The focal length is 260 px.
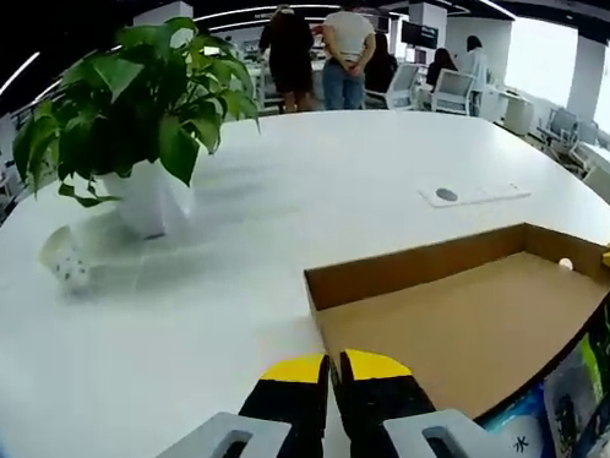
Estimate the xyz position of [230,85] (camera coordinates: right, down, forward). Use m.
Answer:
(-0.116, -0.214, 0.335)

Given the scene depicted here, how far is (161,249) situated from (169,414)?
0.771 ft

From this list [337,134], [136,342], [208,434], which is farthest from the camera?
[337,134]

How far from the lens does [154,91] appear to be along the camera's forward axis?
0.725 feet

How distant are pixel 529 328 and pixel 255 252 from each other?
0.302 metres

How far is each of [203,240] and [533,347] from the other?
38.3cm

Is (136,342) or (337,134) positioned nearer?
(136,342)

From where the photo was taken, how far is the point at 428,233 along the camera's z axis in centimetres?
32.7

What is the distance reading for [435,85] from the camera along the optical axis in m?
2.265

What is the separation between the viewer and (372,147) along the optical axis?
0.565m

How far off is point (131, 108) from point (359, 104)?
7.963 feet

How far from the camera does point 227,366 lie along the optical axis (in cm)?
20.7

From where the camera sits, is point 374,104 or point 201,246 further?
point 374,104

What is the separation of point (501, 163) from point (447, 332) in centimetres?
59.9

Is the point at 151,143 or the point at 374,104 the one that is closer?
the point at 151,143

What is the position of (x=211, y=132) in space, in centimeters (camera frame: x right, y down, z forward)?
(-11.6, -11.6, 28.6)

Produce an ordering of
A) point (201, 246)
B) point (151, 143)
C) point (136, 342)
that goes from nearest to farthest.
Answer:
1. point (136, 342)
2. point (151, 143)
3. point (201, 246)

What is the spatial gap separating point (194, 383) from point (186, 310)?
8.7cm

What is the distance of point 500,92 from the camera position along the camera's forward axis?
113.00 inches

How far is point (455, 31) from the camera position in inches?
164.16

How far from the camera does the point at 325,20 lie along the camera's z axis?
170.2 cm

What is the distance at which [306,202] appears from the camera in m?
0.399

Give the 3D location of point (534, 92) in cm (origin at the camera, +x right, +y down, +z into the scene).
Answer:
(420.1, -269.8, 289.3)
